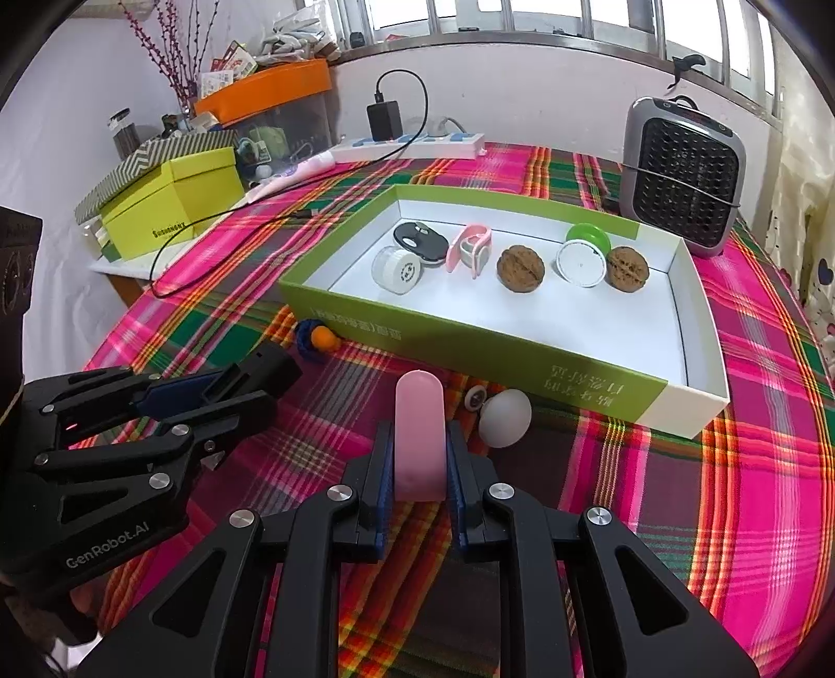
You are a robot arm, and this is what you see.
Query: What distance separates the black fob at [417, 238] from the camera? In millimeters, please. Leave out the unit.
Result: 212
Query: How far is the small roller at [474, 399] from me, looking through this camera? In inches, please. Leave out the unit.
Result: 5.6
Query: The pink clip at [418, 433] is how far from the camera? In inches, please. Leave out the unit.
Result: 4.2
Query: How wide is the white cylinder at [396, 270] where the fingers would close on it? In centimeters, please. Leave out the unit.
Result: 3.1
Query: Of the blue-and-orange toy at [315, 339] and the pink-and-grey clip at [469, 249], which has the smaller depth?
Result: blue-and-orange toy
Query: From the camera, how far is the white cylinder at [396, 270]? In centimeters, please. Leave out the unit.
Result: 18.6
